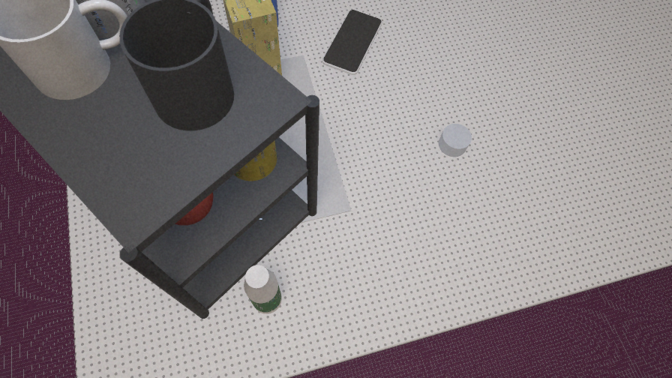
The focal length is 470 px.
what depth is the mug at (x=176, y=44) at
A) 0.84 metres
B) 0.47 metres
C) 0.27 metres
Answer: B
How far does the camera sit from the cap at (x=454, y=139)?
A) 0.83 metres
B) 1.34 metres
Answer: A
What's the range from the camera to the phone at (x=352, y=42)?
A) 0.94 metres
B) 0.21 metres
C) 0.44 metres
D) 0.10 metres
Answer: A
Which one is deeper in the image, pixel (x=169, y=268) or pixel (x=409, y=295)?
A) pixel (x=409, y=295)
B) pixel (x=169, y=268)
Answer: A
